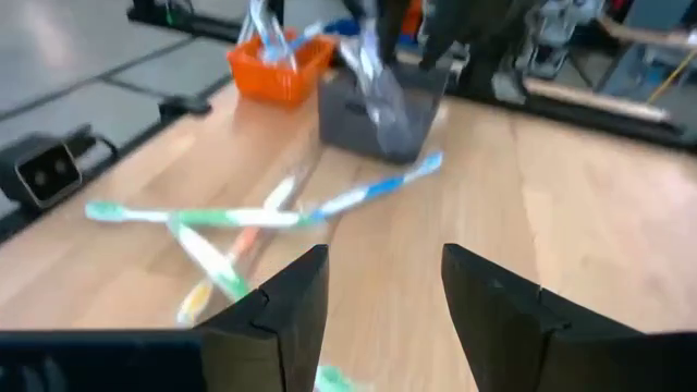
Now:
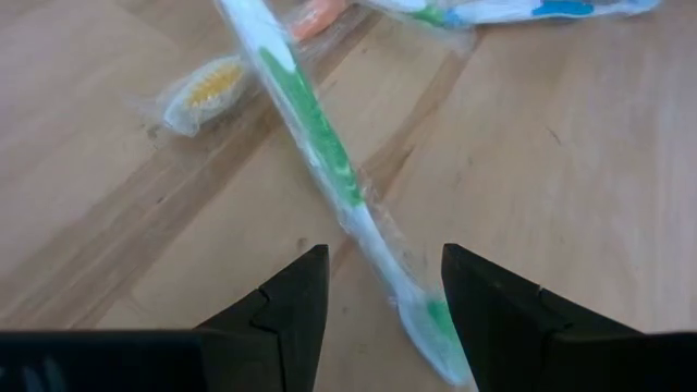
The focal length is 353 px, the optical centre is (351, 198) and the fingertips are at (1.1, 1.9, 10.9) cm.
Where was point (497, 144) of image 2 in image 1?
[357, 276]
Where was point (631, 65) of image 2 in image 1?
[435, 203]
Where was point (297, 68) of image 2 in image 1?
[237, 276]
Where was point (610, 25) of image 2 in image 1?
[418, 184]
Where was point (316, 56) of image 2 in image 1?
[248, 263]
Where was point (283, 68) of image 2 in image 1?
[229, 280]
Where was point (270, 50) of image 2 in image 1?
[221, 272]
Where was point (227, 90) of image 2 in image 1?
[205, 299]
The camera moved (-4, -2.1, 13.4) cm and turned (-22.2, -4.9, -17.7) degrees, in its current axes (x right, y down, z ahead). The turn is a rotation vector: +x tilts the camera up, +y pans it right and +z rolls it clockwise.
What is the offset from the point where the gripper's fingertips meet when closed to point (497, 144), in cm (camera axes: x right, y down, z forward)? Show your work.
In image 1: (357, 276)
Lens distortion: small
Corrected for the turn = (357, 276) rotated by (22.2, 4.9, 17.7) degrees = (384, 142)
Disparity in x = 384 - 497 = -113 px
Pixels from centre = 384 - 351 = 33 px
Depth = (focal length * move right - pixels from centre * move ahead) / disparity = (353 * (-4) - 33 * 13.4) / (-113) = (-1412 - 442.2) / (-113) = -1854.2 / (-113) = 16.4 cm
Right of the camera = (x - centre x) * depth / focal length = (497 - 351) * 16.4 / 353 = 6.8 cm
Down from the camera = (y - centre y) * depth / focal length = (144 - 198) * 16.4 / 353 = -2.5 cm
From the fingertips = (right, down, depth) - fingertips = (6.8, -2.5, 16.4) - (1.1, 1.9, 10.9) = (5.7, -4.4, 5.5) cm
Between the fingers? no
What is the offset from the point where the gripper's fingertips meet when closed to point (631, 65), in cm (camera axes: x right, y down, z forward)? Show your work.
In image 1: (435, 203)
Lens distortion: small
Corrected for the turn = (435, 203) rotated by (22.2, 4.9, 17.7) degrees = (490, 94)
Disparity in x = 490 - 631 = -141 px
Pixels from centre = 490 - 351 = 139 px
Depth = (focal length * move right - pixels from centre * move ahead) / disparity = (353 * (-4) - 139 * 13.4) / (-141) = (-1412 - 1862.6) / (-141) = -3274.6 / (-141) = 23.2 cm
Right of the camera ≈ 18.7 cm
Down from the camera ≈ -8.9 cm
From the fingertips = (right, down, depth) - fingertips = (18.7, -8.9, 23.2) - (1.1, 1.9, 10.9) = (17.6, -10.8, 12.3) cm
Between the fingers? no
